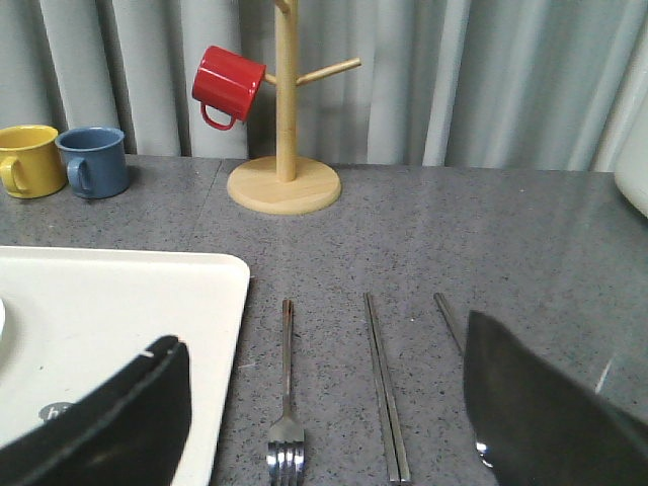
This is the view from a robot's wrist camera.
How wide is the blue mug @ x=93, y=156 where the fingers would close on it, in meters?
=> 0.067 meters.
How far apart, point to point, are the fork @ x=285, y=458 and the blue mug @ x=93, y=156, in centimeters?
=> 42.4 centimeters.
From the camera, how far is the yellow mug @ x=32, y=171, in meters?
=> 0.590 meters.
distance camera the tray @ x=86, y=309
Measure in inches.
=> 17.4 inches.
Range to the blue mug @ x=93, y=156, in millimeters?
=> 583 millimeters.
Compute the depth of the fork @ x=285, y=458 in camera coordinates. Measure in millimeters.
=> 325 millimeters.
